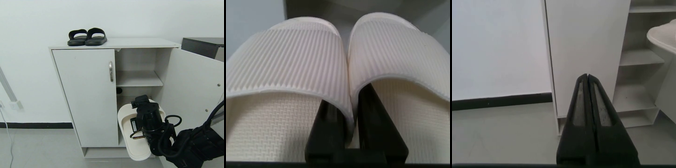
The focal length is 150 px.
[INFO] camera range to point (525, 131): 61.2 cm
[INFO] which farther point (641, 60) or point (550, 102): point (550, 102)
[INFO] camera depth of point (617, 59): 41.7 cm
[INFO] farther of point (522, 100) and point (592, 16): point (522, 100)
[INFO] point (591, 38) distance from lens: 37.5 cm
